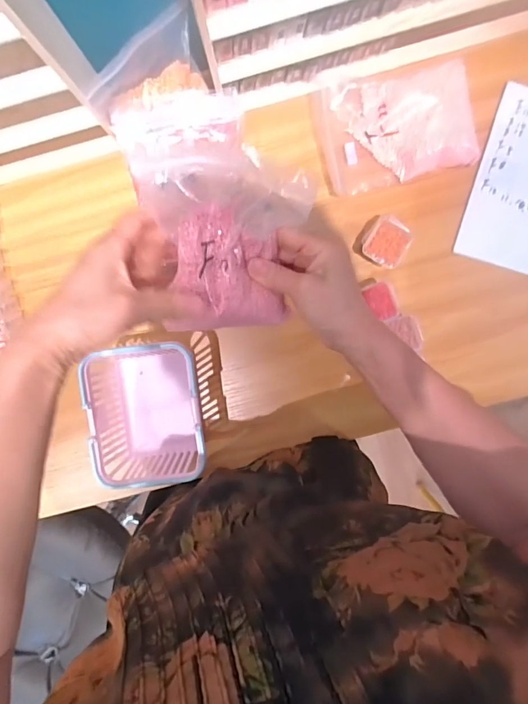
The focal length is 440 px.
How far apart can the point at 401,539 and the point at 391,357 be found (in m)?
0.143

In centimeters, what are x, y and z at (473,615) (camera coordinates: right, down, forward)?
(10.0, 12.5, 20.8)

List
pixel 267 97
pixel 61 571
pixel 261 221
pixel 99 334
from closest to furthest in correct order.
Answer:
pixel 99 334 < pixel 261 221 < pixel 267 97 < pixel 61 571

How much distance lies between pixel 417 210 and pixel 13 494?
0.511 m

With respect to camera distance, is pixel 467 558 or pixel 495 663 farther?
pixel 467 558

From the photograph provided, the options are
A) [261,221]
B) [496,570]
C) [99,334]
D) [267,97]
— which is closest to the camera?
[496,570]

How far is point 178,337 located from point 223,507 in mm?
245

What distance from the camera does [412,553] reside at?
0.264 metres

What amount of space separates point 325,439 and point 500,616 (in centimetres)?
32.3

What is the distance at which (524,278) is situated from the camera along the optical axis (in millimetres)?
537

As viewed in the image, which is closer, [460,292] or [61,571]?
[460,292]

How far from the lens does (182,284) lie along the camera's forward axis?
1.160ft

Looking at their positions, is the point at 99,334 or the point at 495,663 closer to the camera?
the point at 495,663

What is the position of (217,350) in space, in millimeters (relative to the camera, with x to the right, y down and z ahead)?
(-60, -2, 565)

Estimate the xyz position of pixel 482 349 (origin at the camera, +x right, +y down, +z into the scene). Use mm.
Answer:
(279, -3, 558)

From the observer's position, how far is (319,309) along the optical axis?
1.209 ft

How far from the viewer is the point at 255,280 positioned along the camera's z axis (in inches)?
15.07

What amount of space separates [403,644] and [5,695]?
247 millimetres

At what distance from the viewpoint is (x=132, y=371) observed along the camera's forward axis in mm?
558

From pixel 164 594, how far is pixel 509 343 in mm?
492

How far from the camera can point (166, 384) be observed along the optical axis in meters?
0.570

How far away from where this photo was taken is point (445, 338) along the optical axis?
565 mm

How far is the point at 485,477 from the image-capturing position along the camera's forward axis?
33.2cm
